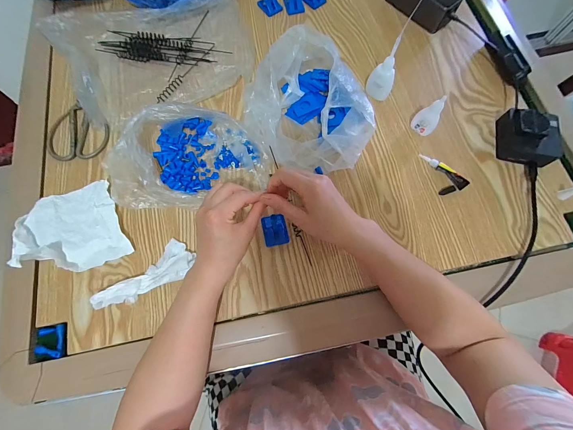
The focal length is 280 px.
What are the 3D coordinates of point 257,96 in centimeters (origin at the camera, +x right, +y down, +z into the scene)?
(-4.3, -17.2, 40.3)

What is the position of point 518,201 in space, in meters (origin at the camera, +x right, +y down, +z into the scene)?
(0.349, -0.020, 0.429)

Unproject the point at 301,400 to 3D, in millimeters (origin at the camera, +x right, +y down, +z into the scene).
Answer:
(21, 264, 400)

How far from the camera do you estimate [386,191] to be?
43.1 cm

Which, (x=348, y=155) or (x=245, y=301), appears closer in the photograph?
(x=245, y=301)

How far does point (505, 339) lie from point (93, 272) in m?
0.519

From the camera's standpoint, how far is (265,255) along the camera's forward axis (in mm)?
396

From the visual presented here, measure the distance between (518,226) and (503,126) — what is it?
0.160 metres

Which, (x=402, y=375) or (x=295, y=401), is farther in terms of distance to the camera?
(x=402, y=375)

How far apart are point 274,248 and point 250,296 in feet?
0.238

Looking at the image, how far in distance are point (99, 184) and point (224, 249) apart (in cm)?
25.7

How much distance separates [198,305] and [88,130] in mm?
363

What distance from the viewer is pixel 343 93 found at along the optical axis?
38.7 centimetres

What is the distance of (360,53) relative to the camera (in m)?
0.514

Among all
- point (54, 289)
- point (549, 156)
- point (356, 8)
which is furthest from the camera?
point (356, 8)

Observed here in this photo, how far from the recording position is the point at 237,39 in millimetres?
519

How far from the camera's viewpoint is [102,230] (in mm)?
396

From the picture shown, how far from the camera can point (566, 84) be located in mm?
761

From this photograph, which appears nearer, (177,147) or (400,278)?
(400,278)

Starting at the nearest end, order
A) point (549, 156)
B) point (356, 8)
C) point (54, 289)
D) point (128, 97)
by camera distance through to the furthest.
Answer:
point (54, 289), point (549, 156), point (128, 97), point (356, 8)

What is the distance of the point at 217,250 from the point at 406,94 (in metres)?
0.420

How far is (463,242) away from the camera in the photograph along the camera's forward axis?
40.9 cm

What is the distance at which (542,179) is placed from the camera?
0.440 metres
